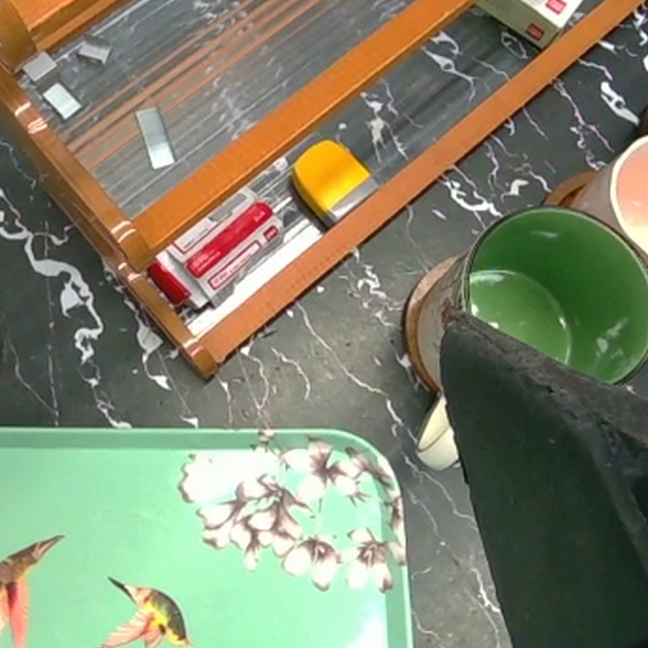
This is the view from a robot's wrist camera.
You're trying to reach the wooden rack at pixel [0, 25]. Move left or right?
left
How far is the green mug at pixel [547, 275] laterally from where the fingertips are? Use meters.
right 0.200 meters
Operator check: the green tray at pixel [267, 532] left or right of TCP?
right
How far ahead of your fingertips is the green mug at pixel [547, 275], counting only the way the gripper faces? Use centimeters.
19.4 centimeters
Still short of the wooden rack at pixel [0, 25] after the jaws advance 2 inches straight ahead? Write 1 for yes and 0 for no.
1
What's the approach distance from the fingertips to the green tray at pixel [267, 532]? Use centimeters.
6.9 centimeters
